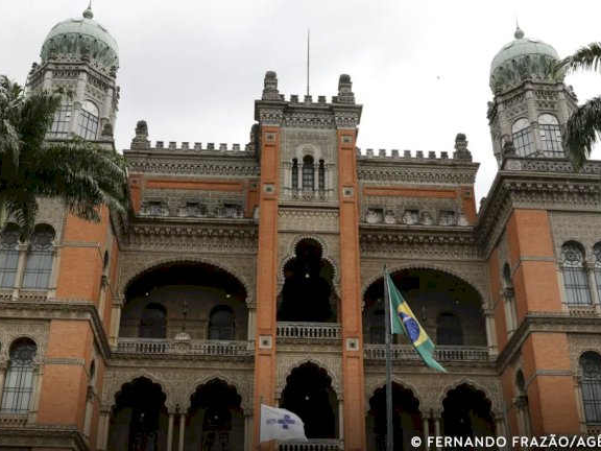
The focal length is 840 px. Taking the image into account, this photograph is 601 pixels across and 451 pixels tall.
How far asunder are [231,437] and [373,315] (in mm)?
8139

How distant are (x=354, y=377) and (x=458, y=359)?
479 centimetres

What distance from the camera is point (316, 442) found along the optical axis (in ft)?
99.4

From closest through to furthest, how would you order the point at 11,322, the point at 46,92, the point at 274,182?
the point at 46,92, the point at 11,322, the point at 274,182

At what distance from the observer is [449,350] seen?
33.7m

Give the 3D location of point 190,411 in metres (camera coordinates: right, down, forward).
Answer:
(-4.43, 7.50, 33.93)

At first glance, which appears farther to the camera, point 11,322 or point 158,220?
point 158,220

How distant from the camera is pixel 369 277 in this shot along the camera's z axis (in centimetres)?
3531

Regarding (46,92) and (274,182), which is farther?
(274,182)

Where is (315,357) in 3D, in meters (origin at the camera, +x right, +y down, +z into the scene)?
(0.58, 5.01, 31.95)

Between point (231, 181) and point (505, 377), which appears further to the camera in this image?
point (231, 181)

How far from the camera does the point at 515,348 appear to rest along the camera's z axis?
31178 millimetres

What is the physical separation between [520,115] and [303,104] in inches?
369

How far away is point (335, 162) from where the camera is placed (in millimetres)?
35829

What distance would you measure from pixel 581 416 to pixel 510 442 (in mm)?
3995

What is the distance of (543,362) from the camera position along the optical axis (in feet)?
94.6

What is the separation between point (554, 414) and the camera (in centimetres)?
2791

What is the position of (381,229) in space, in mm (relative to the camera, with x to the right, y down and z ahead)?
(3447, 156, 35807)

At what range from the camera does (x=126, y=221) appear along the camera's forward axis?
34.9m

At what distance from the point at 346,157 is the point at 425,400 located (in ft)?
34.8

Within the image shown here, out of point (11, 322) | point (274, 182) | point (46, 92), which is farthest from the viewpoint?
point (274, 182)

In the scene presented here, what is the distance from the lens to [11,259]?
100 ft

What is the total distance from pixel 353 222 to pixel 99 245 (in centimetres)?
1013
